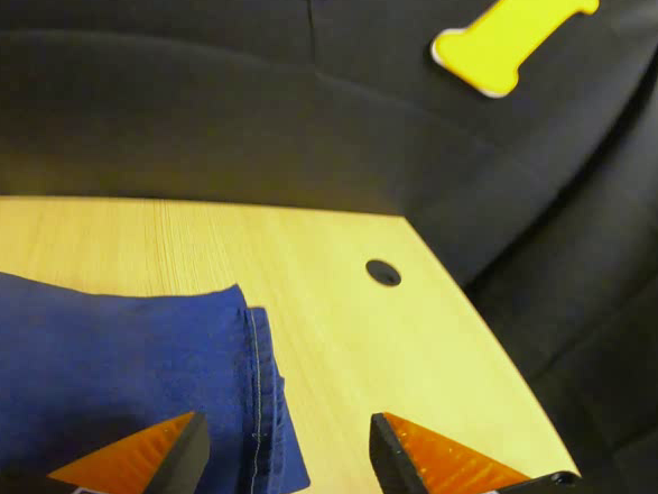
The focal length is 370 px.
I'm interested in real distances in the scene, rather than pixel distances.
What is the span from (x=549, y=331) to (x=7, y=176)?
949mm

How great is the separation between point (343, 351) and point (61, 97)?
15.31 inches

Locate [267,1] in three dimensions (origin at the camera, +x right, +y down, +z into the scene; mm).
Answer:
(-46, -239, 236)

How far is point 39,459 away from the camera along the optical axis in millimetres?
125

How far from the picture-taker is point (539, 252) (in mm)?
674

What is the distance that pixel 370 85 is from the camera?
1.148 ft

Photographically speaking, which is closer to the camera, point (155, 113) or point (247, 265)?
point (155, 113)

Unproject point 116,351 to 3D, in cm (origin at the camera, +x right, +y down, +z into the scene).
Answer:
(-15.6, 8.7, 22.0)

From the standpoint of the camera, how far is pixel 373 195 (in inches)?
20.16

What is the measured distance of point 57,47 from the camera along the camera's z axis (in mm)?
194

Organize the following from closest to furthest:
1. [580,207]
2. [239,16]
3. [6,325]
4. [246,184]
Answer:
[6,325], [239,16], [246,184], [580,207]

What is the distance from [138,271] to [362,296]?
246 mm

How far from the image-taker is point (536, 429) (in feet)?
1.034

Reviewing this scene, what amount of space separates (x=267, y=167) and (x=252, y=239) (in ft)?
0.321

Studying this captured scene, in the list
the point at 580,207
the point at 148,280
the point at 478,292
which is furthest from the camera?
the point at 478,292

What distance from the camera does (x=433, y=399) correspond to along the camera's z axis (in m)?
0.317

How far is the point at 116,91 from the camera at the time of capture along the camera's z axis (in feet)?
0.857

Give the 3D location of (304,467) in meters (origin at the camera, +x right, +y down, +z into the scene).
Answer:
(-0.014, 0.182, 0.215)

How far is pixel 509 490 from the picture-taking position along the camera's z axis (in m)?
0.067

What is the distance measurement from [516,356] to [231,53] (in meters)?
0.806

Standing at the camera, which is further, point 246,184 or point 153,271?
point 246,184

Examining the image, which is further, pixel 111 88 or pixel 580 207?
pixel 580 207

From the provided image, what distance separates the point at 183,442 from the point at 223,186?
35.4 cm
